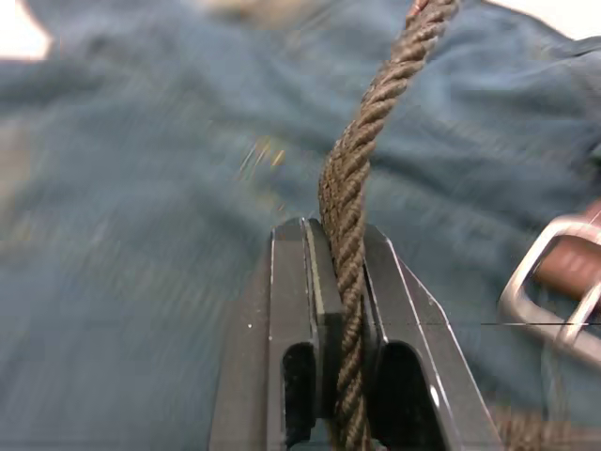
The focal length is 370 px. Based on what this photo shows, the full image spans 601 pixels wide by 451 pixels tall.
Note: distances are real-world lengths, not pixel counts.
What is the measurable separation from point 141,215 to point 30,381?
73 millimetres

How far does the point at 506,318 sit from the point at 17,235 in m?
0.199

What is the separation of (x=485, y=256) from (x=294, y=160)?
9.3 centimetres

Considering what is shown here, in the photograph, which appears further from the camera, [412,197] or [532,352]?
[412,197]

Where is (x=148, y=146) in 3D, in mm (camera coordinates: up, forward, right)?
(41, 194, -80)

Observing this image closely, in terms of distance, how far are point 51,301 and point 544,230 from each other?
0.634ft

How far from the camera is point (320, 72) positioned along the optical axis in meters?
0.232

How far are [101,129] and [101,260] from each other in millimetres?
91

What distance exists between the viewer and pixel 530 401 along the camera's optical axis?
107mm

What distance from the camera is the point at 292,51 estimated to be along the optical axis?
0.250 metres

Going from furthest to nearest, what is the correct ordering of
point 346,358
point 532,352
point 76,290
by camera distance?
point 76,290
point 532,352
point 346,358

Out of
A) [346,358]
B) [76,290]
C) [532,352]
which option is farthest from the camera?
[76,290]

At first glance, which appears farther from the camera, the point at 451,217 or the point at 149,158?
the point at 149,158

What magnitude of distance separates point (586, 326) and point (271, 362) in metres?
0.115

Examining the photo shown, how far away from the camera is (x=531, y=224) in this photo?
149mm

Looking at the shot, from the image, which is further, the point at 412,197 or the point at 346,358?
the point at 412,197

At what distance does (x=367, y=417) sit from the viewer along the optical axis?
6.3cm

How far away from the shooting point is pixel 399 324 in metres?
0.058

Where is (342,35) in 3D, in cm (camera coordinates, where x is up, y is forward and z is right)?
(13.4, 26.2, 3.0)

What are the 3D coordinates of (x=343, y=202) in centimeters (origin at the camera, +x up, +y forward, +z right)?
(0.4, 6.9, 0.8)

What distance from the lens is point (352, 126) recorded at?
7.5cm

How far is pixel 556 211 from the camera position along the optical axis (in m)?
0.153

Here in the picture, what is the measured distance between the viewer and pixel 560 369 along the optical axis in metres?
0.112
